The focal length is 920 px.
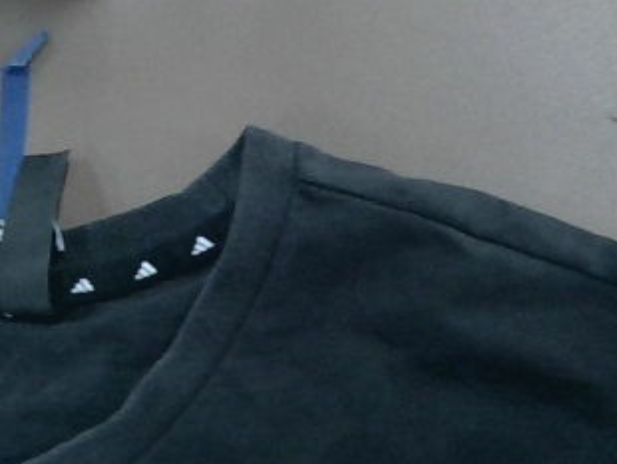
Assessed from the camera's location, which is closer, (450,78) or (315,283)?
(315,283)

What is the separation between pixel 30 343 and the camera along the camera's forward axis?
10.60 inches

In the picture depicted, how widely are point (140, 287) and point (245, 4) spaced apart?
0.316ft

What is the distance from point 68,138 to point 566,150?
0.498ft

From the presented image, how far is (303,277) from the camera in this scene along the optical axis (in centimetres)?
26.1

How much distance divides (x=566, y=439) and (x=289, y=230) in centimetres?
9.4

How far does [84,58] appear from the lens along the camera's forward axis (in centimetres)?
29.8

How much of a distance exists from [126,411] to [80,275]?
0.044 m

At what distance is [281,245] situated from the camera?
0.262m

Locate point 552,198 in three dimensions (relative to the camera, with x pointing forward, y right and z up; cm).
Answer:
(26.8, 6.9, 0.9)

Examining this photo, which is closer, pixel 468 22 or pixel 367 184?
pixel 367 184

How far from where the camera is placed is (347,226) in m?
0.261

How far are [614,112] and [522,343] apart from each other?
0.074 meters

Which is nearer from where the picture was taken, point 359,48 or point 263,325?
point 263,325

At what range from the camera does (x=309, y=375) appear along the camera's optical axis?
0.257 m

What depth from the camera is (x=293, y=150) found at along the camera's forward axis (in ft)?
0.875

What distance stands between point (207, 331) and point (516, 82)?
117 mm

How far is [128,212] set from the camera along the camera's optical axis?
0.906 ft

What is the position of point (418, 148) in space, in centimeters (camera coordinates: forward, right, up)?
(27.7, 3.3, 2.5)

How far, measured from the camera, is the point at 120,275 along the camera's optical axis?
0.896 feet

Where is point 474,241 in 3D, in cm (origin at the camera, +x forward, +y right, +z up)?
(25.8, 4.6, -0.3)
